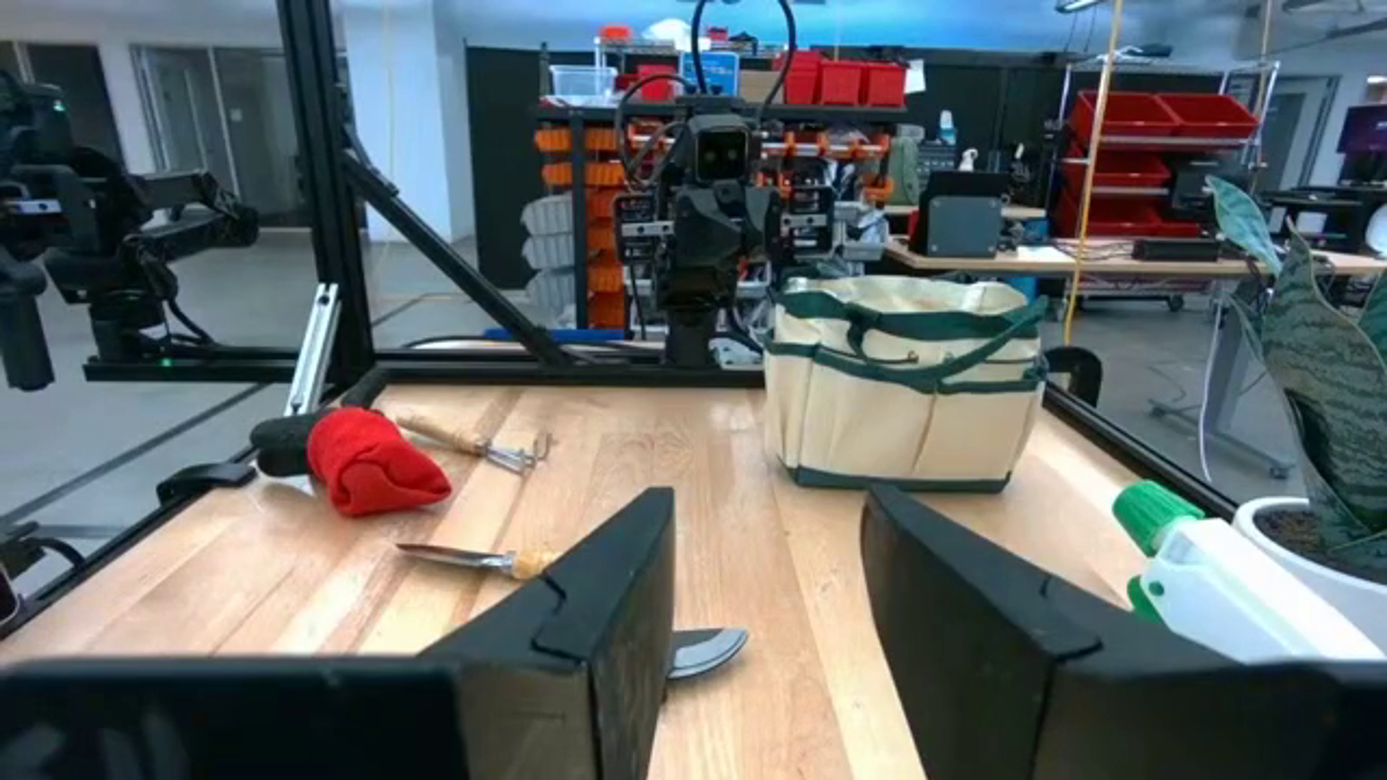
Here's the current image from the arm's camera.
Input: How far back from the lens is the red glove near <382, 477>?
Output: 466 mm
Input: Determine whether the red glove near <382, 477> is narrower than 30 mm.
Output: No
